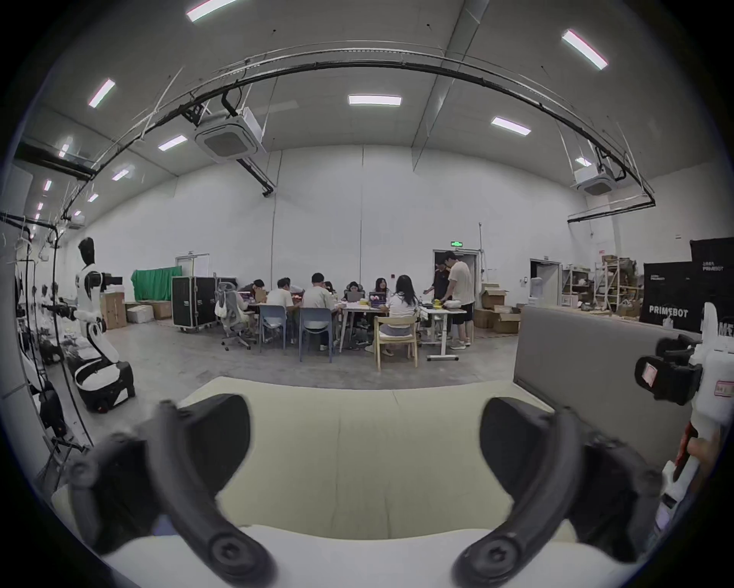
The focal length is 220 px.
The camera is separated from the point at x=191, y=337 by 358.1 cm.
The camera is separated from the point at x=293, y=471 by 54.9 cm.
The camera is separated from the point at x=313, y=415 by 92.3 cm.
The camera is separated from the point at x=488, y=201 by 584.9 cm.
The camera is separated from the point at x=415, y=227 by 583.4 cm.
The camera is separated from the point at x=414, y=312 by 275.8 cm.
